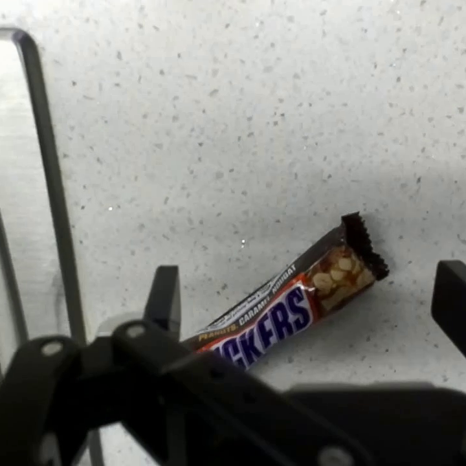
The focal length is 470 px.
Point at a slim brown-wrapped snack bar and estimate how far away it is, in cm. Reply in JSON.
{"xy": [338, 267], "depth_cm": 20.6}
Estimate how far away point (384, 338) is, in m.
0.240
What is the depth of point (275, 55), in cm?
20.6
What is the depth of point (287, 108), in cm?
21.2
